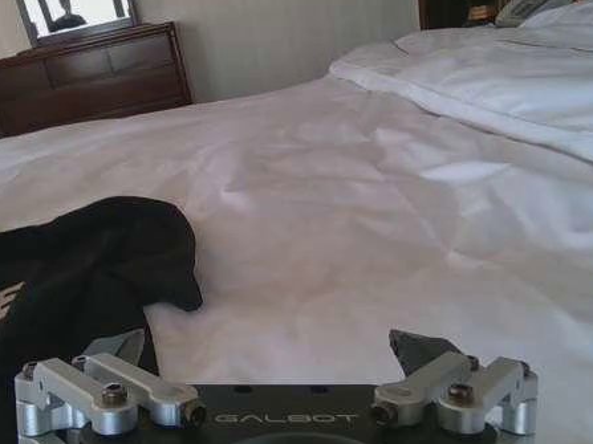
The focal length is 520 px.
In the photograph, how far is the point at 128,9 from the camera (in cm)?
311.6

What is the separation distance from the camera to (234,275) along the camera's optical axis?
1.662ft

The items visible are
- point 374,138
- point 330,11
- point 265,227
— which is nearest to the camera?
point 265,227

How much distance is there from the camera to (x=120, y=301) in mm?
463

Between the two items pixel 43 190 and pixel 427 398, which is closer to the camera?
pixel 427 398

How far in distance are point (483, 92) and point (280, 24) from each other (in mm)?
2816

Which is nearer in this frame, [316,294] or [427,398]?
[427,398]

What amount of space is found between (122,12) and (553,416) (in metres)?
3.400

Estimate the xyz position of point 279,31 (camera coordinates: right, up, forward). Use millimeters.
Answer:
(-116, 1242, 3367)

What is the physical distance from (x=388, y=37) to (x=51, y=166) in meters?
2.894

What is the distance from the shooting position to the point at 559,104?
0.653 metres

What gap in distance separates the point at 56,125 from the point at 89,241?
2.613 m

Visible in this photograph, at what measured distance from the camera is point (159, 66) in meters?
2.859

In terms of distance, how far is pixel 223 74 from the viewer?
11.175 feet

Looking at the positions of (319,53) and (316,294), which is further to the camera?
(319,53)

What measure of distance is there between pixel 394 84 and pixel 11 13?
2955mm

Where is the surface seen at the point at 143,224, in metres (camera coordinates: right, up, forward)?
(-0.178, -0.003, 0.590)

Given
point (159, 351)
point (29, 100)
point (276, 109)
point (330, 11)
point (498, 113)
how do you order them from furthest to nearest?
1. point (330, 11)
2. point (29, 100)
3. point (276, 109)
4. point (498, 113)
5. point (159, 351)

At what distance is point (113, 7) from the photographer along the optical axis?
310.8cm

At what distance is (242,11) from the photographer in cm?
328.4

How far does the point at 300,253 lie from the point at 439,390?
1.253ft

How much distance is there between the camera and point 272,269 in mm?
505

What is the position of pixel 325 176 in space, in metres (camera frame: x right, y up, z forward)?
(0.037, 0.060, 0.702)
